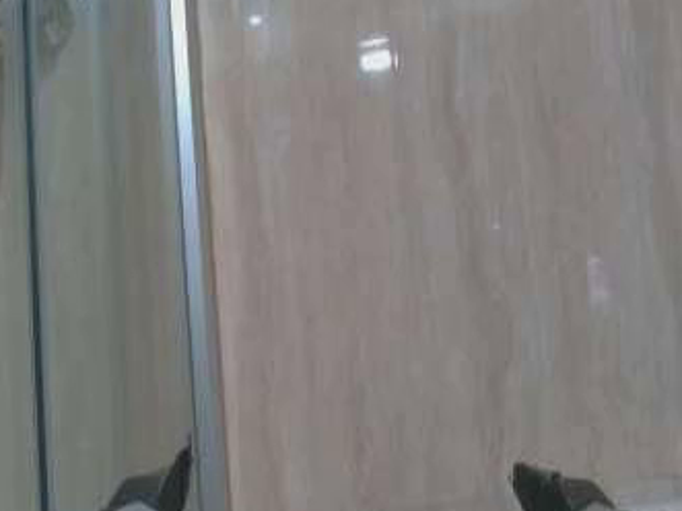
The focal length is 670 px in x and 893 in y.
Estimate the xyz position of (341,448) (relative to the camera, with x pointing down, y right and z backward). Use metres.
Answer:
(0.193, -0.003, -0.897)

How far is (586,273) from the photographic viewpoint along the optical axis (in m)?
0.895

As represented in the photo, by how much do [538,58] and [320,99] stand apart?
31.0cm

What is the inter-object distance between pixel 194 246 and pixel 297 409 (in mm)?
217

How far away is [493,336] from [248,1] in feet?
1.686

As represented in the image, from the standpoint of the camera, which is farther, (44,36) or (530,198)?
(530,198)

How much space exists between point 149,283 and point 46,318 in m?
0.270

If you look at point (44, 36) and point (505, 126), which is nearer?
point (44, 36)

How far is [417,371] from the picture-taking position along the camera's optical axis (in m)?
0.904

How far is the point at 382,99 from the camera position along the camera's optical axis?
0.963 metres

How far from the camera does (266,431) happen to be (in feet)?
2.984

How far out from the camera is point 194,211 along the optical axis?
91.5 cm

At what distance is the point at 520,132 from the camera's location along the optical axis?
0.933 metres

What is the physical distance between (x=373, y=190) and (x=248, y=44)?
253mm

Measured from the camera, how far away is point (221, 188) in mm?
969

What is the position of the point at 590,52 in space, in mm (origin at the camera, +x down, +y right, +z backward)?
(-211, 342, -931)

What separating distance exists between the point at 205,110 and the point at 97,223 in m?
0.328

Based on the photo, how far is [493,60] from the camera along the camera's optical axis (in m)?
0.950

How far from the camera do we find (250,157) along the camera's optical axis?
972mm

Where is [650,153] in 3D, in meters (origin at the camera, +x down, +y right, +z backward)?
(-0.103, 0.410, -0.900)

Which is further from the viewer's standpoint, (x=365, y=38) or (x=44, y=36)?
(x=365, y=38)
